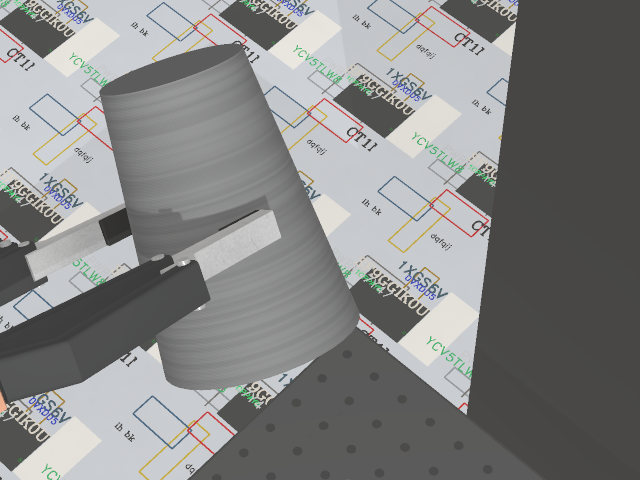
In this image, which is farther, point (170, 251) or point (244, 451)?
point (244, 451)

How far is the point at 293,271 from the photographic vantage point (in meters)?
0.605

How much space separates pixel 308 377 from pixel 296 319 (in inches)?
10.26

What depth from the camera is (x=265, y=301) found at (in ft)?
1.969

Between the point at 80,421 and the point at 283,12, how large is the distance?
635mm

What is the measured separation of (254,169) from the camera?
1.958ft

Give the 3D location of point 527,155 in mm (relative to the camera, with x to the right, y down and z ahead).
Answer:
(113, -46, 906)

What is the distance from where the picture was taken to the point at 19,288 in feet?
2.047

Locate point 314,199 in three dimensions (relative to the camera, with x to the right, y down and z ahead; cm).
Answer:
(-0.7, -5.0, 203.6)

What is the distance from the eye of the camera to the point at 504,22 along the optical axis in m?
2.179

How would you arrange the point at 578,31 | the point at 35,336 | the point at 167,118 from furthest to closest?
the point at 578,31
the point at 167,118
the point at 35,336

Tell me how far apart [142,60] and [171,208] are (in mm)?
1587

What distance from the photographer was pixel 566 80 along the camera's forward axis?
83.2 centimetres

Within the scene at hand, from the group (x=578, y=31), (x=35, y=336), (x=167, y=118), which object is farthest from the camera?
(x=578, y=31)

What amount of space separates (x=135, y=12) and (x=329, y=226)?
424 mm

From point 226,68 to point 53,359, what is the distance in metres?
0.139

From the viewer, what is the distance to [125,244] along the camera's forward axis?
200.6cm

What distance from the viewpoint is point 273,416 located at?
85.0 centimetres

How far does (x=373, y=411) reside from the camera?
33.50 inches

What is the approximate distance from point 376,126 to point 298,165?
0.114 m

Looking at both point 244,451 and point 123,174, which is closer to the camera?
point 123,174

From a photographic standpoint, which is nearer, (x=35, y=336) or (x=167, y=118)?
(x=35, y=336)

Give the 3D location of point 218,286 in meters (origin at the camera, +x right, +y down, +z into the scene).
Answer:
(-0.036, 0.017, 0.598)
